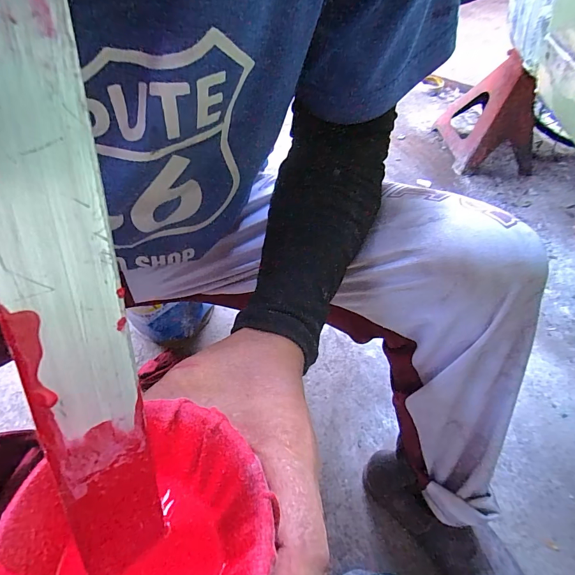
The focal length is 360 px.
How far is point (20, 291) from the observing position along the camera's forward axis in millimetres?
76

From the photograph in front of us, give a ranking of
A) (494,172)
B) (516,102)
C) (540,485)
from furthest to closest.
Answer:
1. (494,172)
2. (516,102)
3. (540,485)

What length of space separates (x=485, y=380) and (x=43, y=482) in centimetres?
32.5

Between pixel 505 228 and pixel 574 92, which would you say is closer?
pixel 505 228

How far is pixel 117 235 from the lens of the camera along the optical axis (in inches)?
10.49

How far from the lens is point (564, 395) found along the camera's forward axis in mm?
663

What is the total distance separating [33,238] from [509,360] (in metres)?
0.340

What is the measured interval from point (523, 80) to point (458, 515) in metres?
1.022

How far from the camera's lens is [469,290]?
0.261 meters

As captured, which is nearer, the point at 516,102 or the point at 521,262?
the point at 521,262

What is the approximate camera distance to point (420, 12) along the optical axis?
22.5 centimetres

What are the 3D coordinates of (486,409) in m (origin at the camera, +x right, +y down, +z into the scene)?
(0.188, 0.115, 0.339)

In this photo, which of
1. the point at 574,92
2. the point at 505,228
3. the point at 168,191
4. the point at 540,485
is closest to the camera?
the point at 168,191

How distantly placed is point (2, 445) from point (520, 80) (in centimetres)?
127.2

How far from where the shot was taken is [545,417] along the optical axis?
0.663m

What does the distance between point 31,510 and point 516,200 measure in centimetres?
116.5

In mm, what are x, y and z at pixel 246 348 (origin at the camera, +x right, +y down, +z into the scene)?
(-22, 33, 190)

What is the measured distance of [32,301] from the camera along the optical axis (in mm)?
78

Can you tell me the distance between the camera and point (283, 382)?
179mm

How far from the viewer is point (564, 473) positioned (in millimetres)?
594

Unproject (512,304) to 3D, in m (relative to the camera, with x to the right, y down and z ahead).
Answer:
(0.167, 0.012, 0.266)

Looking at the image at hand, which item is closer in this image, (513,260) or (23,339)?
(23,339)

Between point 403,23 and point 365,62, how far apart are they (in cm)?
2.9
